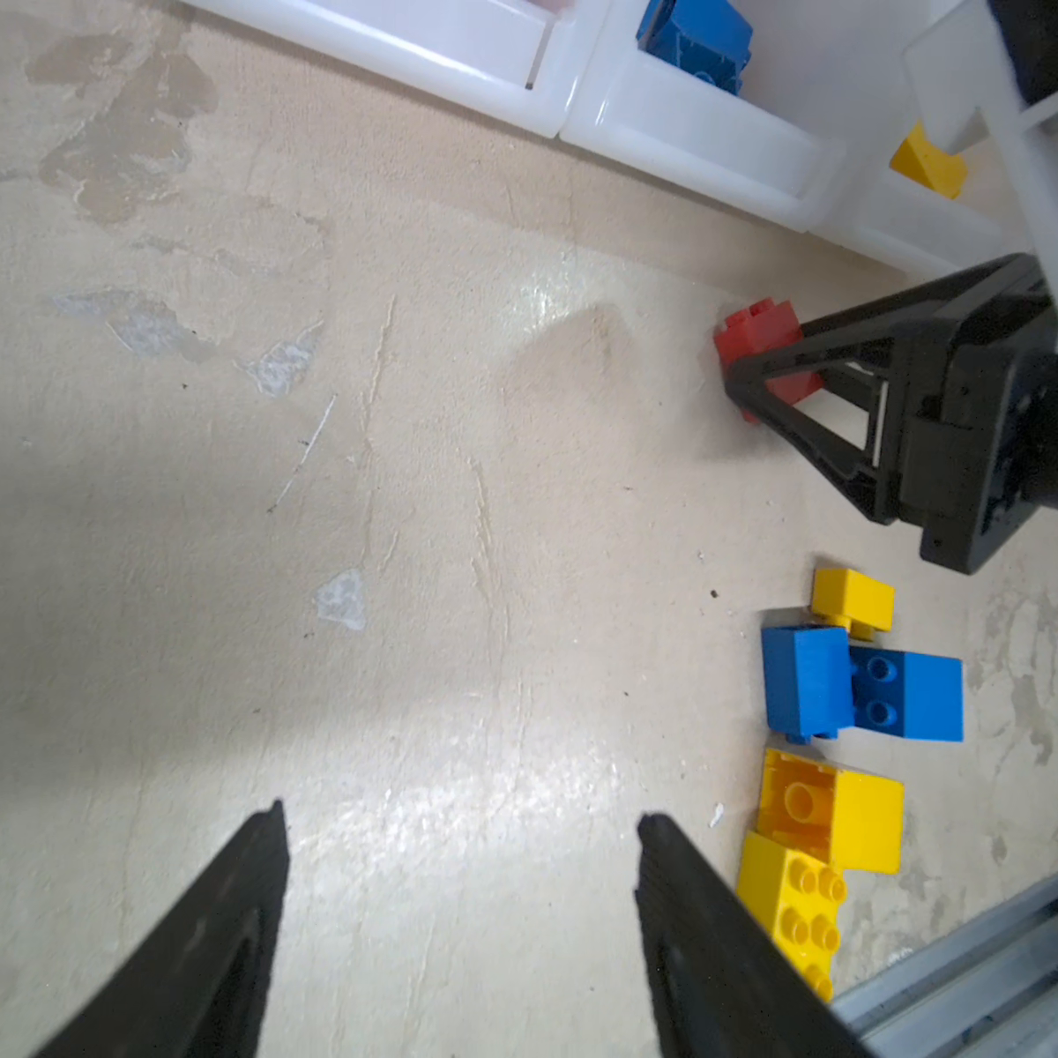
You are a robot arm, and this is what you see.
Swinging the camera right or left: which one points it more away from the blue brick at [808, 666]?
left

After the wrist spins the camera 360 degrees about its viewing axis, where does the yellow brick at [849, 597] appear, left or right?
right

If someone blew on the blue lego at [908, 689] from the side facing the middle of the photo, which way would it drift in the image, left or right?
right

